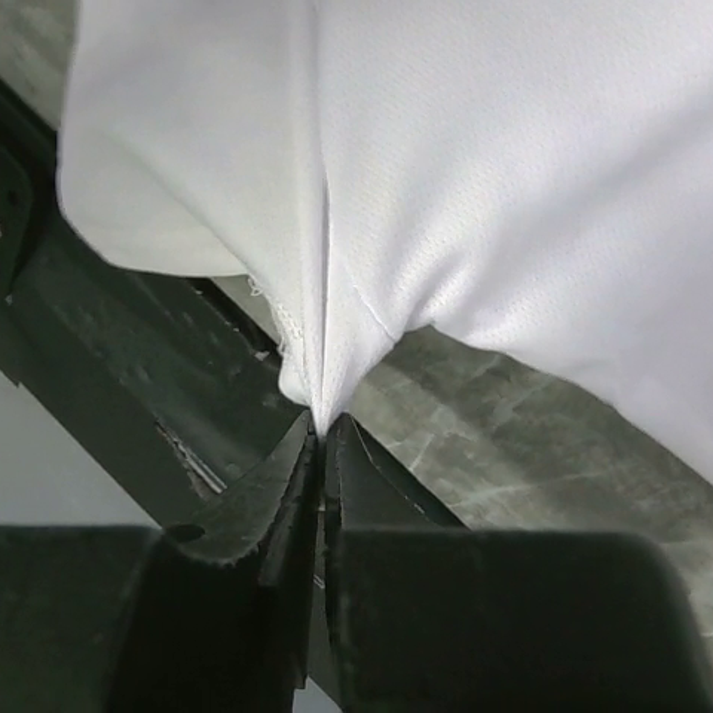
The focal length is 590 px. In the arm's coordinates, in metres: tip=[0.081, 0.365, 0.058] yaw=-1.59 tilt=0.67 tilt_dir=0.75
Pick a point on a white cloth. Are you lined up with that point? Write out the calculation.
White cloth: pixel (563, 184)
Going straight down, the gripper lands at: (400, 360)
Offset right in the image ≈ 0.046 m
Offset up in the image ≈ 0.060 m
Image right, in the arm's axes = (cos(yaw), sin(yaw)) = (cos(-1.59), sin(-1.59)) = (-0.019, -1.000)
Image up, in the arm's axes = (-sin(yaw), cos(yaw)) = (1.000, -0.019)
Move = offset right × image right + offset up × image up = 0.046 × (-0.019, -1.000) + 0.060 × (1.000, -0.019) = (0.059, -0.047) m
Target = tip + move = (0.081, 0.365) + (0.059, -0.047) = (0.140, 0.318) m
Distance to move = √(0.059² + (-0.047)²) = 0.075 m
Lined up (within 0.02 m)? 0.075 ≥ 0.02, so no
